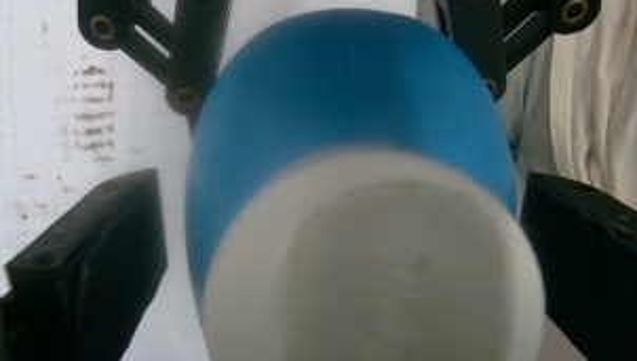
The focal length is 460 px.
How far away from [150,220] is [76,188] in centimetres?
27.2

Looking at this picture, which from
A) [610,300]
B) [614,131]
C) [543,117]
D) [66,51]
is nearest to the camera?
[610,300]

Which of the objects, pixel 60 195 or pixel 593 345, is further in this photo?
pixel 60 195

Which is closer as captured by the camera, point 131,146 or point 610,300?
point 610,300

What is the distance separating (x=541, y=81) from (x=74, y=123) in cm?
42.4

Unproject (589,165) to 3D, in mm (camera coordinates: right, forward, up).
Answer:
(253, 439, 14)

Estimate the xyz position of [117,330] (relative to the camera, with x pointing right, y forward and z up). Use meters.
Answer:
(-0.042, 0.092, -0.031)

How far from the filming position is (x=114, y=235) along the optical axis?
0.298 feet

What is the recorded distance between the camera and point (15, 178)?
0.338m

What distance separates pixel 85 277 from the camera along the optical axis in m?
0.079

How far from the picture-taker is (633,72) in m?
0.404

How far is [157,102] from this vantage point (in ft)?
1.105

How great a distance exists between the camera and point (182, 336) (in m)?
0.356

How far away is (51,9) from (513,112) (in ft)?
1.447

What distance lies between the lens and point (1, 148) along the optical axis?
33.6 cm

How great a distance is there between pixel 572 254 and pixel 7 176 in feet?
1.247

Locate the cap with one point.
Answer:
[376, 296]

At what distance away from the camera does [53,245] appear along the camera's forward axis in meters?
0.080
